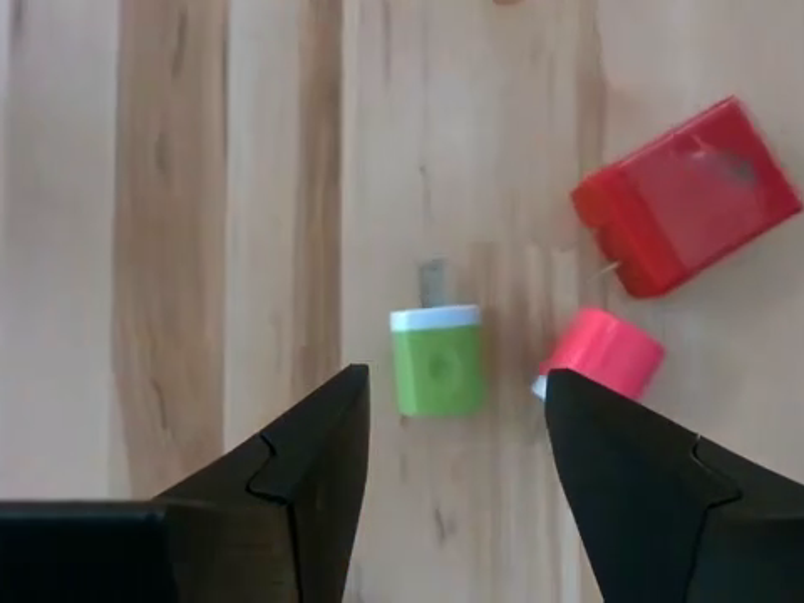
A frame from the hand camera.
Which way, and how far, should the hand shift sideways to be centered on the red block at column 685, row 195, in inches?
I'd say 3.1 in right.
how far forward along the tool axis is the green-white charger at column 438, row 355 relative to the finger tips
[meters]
Around 0.058 m forward.
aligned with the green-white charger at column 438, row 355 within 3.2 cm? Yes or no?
Yes.
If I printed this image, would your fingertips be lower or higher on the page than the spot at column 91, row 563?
In the image, the fingertips appear higher than the spot at column 91, row 563.
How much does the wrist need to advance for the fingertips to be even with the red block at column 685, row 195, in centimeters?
7.9 cm.
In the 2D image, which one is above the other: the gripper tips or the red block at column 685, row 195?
The red block at column 685, row 195 appears above the gripper tips in the 2D image.
